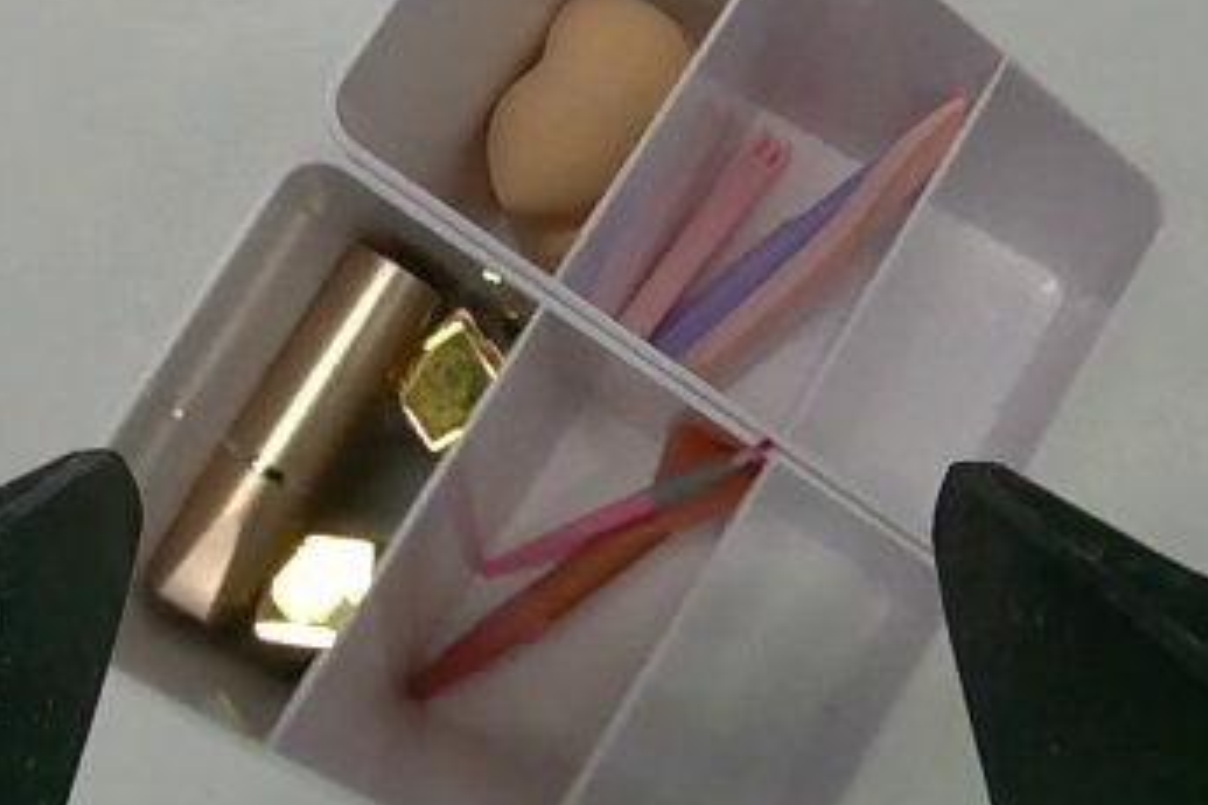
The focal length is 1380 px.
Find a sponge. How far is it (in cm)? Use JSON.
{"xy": [582, 99], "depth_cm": 30.0}
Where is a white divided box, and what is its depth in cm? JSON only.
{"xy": [1020, 257], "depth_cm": 35.8}
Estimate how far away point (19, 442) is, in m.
0.370
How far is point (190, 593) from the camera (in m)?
0.263
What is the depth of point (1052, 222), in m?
0.332
